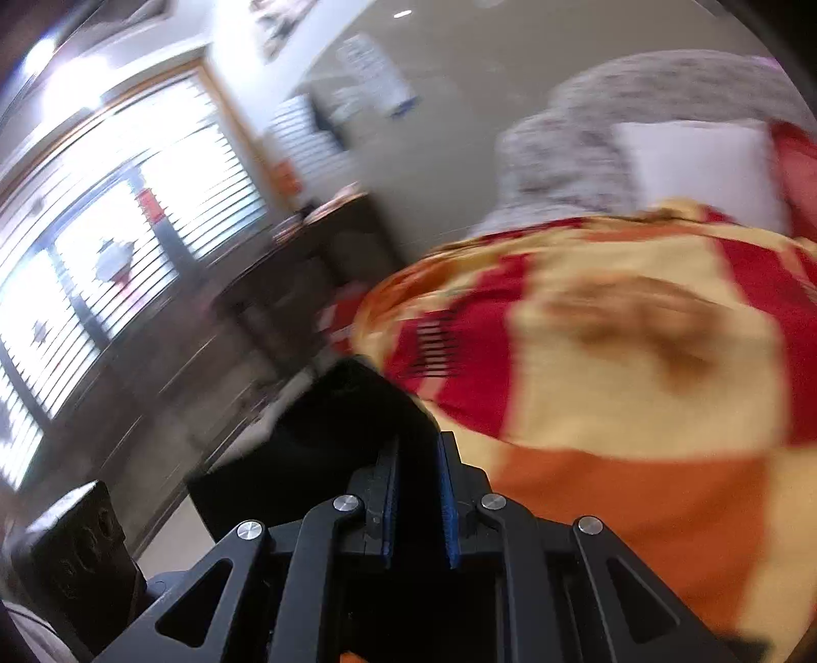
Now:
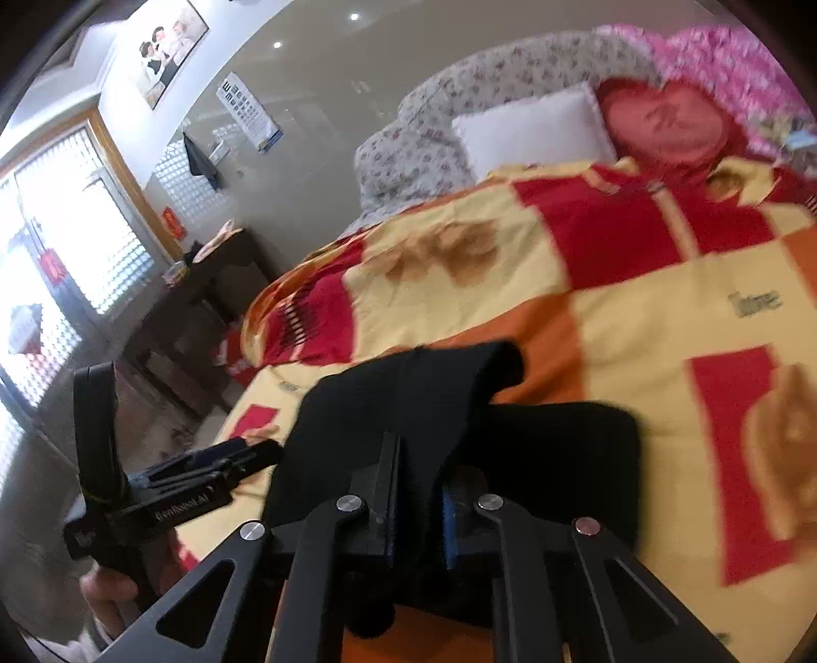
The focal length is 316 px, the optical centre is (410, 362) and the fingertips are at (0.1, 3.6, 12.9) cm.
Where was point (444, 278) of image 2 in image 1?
[647, 370]
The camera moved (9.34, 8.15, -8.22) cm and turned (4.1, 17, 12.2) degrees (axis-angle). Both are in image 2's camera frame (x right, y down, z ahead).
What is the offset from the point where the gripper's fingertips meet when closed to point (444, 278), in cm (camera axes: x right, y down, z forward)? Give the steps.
In image 1: (647, 370)
Lens distortion: too large to triangulate
Depth ~ 32.8 cm
Right of the camera ~ 3.6 cm
Down from the camera ~ -9.0 cm
Offset = (right, down, depth) - fingertips = (3.6, -9.0, 32.8) - (0.1, 3.6, 12.9) = (3.5, -12.6, 19.9) cm
Between the fingers? no
